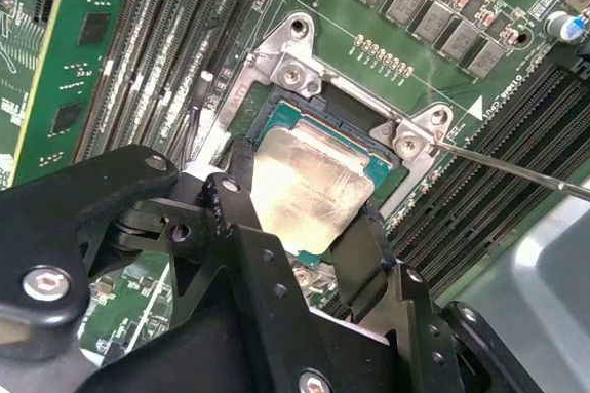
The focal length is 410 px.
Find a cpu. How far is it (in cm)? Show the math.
Location: (310, 182)
Endpoints: (251, 129), (355, 214)
Apparent size = √((355 - 251)² + (214 - 129)²) = 134 px
True size ≈ 4.7 cm
Distance from the camera = focal length · true size / apparent size = 410 · 4.7 / 134 = 14.4 cm
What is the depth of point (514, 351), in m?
0.15
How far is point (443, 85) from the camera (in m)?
0.13
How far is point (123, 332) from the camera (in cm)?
20.6
